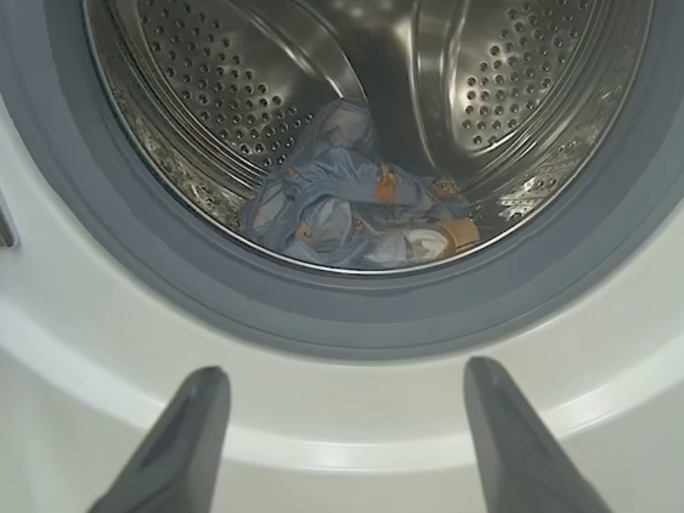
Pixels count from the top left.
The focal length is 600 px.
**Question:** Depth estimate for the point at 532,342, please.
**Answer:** 339 millimetres

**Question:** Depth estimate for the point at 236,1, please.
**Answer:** 567 millimetres

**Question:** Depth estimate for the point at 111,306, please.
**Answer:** 323 millimetres

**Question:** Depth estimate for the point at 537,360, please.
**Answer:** 345 millimetres

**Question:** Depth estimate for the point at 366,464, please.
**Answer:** 370 millimetres

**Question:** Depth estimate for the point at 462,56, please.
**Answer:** 594 millimetres

